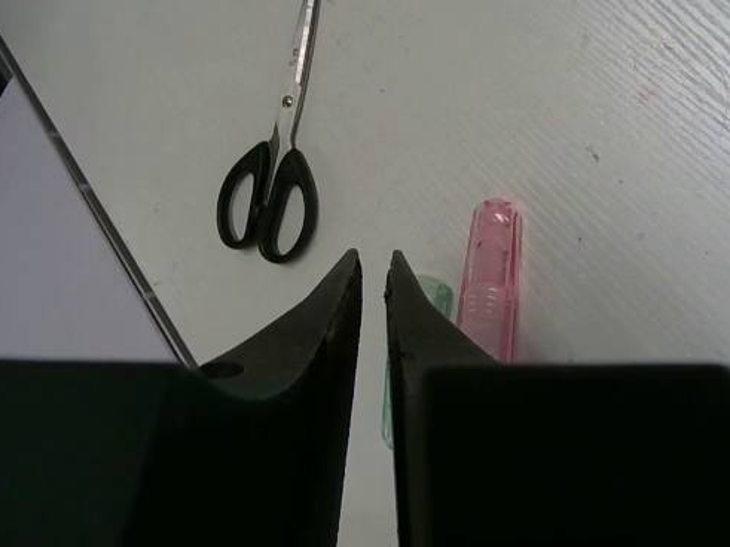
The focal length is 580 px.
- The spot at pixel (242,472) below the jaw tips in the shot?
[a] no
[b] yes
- b
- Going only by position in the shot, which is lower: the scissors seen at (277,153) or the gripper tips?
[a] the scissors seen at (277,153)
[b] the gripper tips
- b
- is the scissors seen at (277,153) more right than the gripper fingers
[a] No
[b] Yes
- a
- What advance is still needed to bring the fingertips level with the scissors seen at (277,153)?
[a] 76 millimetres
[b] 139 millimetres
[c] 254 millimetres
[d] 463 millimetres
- b
